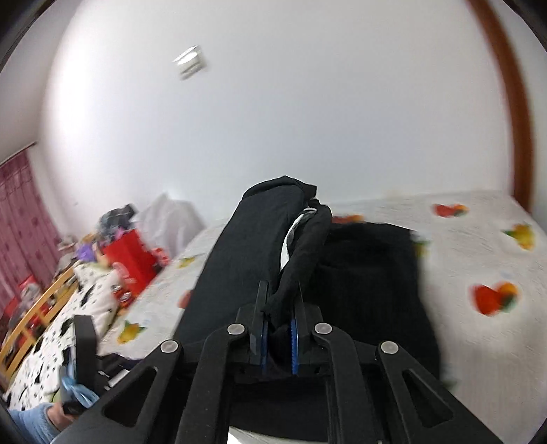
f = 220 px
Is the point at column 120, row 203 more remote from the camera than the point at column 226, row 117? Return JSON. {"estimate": true}
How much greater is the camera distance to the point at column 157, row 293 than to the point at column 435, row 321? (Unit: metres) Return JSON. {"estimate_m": 0.252}
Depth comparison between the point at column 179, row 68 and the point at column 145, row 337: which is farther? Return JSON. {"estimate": "point at column 179, row 68"}
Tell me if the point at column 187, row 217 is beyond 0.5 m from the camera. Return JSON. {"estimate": true}
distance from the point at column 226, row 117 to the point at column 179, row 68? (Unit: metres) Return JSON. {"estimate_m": 0.253}
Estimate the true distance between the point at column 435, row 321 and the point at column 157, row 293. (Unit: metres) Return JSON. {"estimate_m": 0.499}
